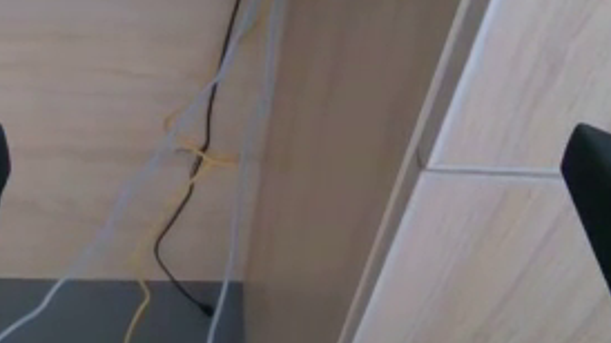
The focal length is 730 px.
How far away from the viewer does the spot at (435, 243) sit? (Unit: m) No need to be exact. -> 0.49 metres or so.
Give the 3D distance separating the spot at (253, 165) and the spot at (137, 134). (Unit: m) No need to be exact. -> Around 0.17 metres.
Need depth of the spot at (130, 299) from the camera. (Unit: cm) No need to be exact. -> About 119 centimetres from the camera.
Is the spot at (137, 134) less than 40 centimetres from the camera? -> no
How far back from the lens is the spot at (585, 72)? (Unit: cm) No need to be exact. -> 40 centimetres from the camera.
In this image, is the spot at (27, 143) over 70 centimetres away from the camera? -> yes
